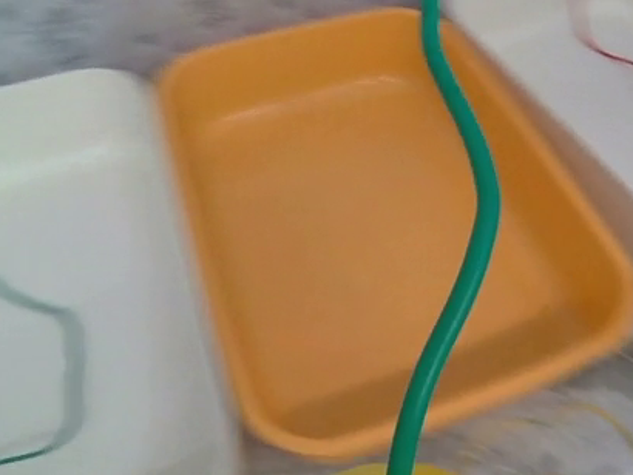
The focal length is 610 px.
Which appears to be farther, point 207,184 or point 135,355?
point 207,184

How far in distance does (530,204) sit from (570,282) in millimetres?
67

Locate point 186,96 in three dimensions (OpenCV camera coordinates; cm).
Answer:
(-10.2, -11.2, 50.4)

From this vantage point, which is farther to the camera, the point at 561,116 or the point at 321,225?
the point at 561,116

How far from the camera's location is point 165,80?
1.593 feet

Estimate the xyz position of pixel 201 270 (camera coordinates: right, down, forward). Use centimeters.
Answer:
(-6.7, 2.0, 36.8)

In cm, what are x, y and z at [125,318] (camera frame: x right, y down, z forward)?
(-13.2, 5.7, 43.6)

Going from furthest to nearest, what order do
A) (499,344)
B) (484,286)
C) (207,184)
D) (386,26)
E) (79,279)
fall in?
(386,26) → (207,184) → (79,279) → (484,286) → (499,344)

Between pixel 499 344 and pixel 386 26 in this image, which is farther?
pixel 386 26

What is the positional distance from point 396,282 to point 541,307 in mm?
104

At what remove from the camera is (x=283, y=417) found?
37.6 centimetres

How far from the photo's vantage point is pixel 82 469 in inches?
14.70

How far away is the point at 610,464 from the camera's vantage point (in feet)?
1.136

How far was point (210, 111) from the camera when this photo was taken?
52.9cm

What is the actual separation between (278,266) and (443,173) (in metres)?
0.157

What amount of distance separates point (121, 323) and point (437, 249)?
0.759 ft

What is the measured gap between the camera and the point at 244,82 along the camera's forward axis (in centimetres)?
52.6

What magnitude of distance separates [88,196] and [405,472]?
476 millimetres

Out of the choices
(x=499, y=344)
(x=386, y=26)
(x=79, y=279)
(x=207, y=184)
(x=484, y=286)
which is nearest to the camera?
(x=499, y=344)

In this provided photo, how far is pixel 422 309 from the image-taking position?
0.420 metres

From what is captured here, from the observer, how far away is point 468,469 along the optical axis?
1.161 ft

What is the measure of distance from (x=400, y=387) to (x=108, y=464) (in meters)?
0.184

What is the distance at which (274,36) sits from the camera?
1.672 feet
